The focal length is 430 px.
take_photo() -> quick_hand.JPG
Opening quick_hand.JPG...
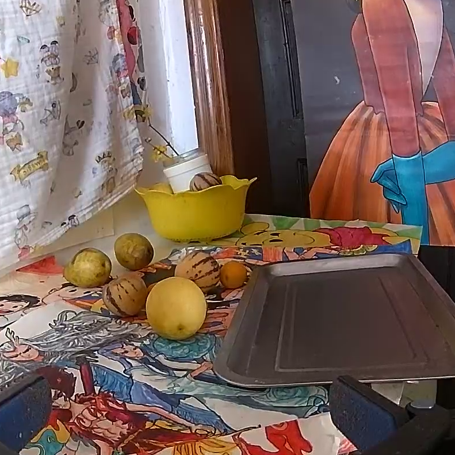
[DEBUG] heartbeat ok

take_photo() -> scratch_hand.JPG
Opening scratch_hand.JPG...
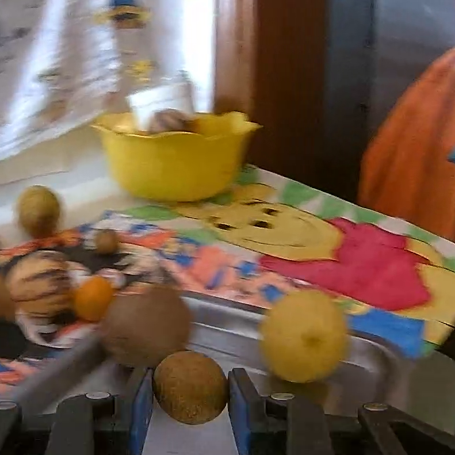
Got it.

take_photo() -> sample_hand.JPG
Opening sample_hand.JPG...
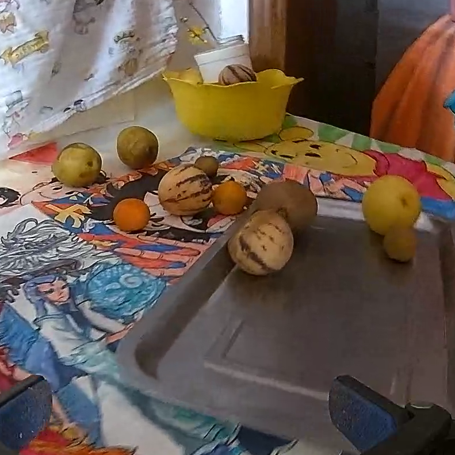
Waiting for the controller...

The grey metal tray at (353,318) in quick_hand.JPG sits 376 mm from the camera.
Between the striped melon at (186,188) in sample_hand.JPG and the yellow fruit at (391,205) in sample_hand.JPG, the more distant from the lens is the striped melon.
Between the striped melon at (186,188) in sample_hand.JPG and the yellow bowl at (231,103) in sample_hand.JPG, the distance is 242 mm.
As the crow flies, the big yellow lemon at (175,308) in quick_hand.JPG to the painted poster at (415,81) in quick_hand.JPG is 838 mm.
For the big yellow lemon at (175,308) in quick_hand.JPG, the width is 54 mm.
